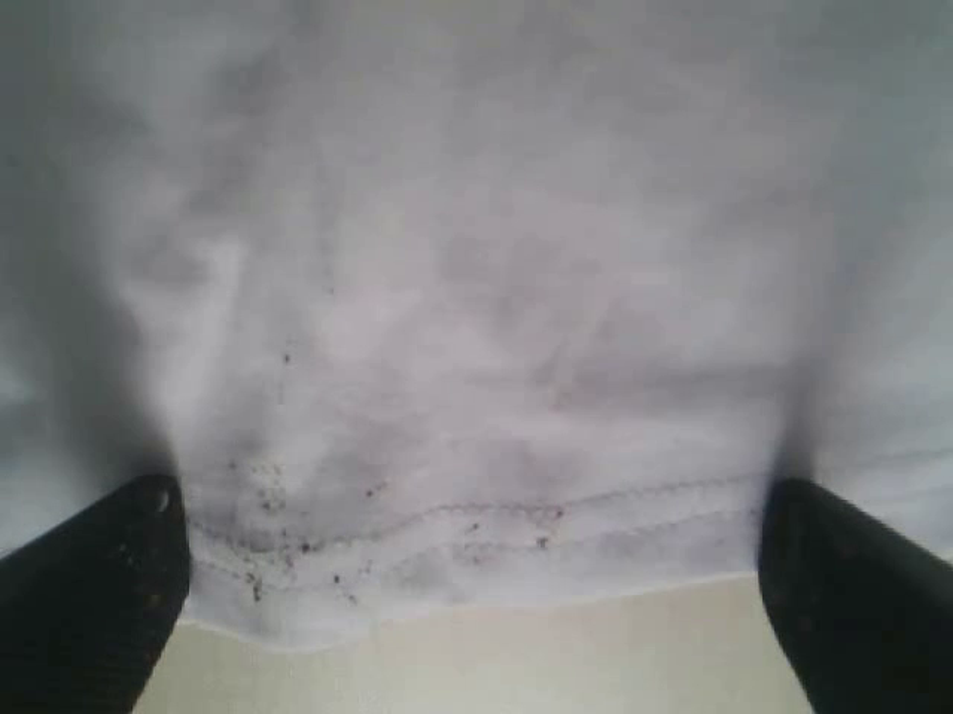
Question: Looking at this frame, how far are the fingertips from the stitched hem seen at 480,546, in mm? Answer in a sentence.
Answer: The fingertips are 4 mm from the stitched hem seen at 480,546.

